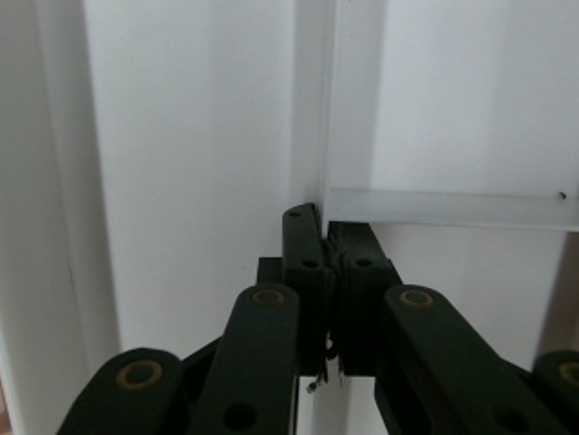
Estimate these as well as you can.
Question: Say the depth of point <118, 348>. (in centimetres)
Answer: 12.0 cm

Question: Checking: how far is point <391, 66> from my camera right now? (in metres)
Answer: 0.093 m

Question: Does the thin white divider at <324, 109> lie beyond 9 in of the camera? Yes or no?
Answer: no

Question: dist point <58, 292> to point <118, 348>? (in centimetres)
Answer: 2.6 cm

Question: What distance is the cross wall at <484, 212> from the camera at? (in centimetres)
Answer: 9.3 cm

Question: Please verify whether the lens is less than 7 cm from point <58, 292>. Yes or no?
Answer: no

